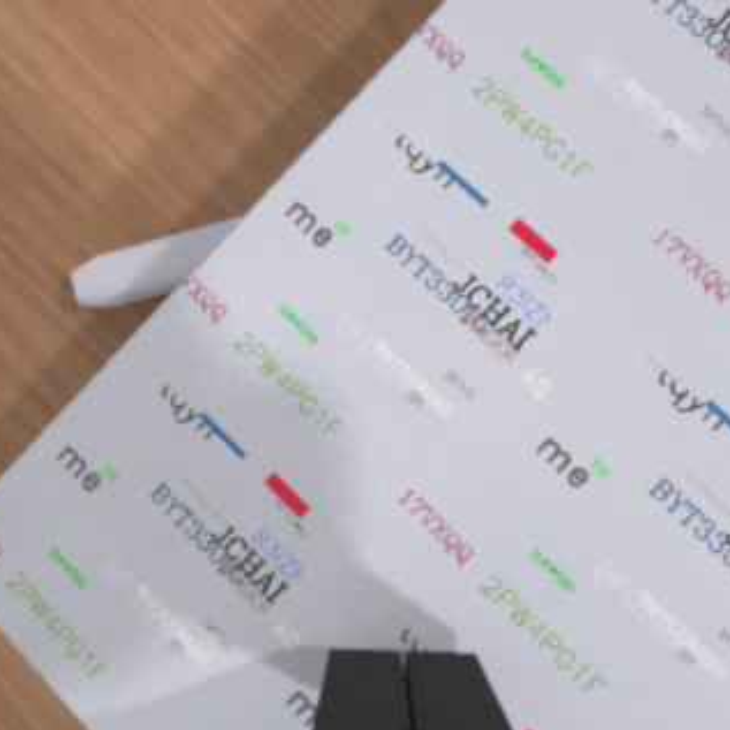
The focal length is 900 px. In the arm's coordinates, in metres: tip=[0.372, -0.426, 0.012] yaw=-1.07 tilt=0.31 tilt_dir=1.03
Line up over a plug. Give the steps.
Plug: at (146, 268)
Where the gripper would land: (404, 679)
Error right in the image ≈ -0.060 m
Error up in the image ≈ 0.076 m
Image right, in the arm's axes = (cos(yaw), sin(yaw)) = (cos(-1.07), sin(-1.07)) = (0.480, -0.877)
Image up, in the arm's axes = (-sin(yaw), cos(yaw)) = (0.877, 0.480)
Move = error right * image right + error up * image up = -0.060 * (0.480, -0.877) + 0.076 * (0.877, 0.480) = (0.038, 0.089) m
Goal = tip + move = (0.372, -0.426) + (0.038, 0.089) = (0.410, -0.337) m
Distance to move = sqrt(0.038^2 + 0.089^2) = 0.097 m
Lined up to begin with (within 0.02 m)? 0.097 >= 0.02, so no
